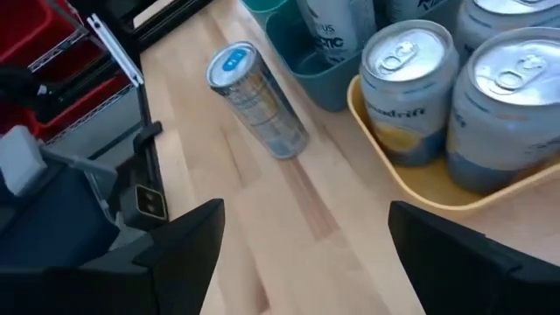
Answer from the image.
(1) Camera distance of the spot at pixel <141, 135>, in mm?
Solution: 470 mm
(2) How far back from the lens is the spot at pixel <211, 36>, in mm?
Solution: 544 mm
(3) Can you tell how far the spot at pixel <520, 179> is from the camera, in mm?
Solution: 198 mm
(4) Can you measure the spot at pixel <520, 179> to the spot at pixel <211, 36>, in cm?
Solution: 52.3 cm
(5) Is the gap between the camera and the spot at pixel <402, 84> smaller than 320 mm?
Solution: yep
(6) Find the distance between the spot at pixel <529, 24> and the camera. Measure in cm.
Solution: 16.8 cm
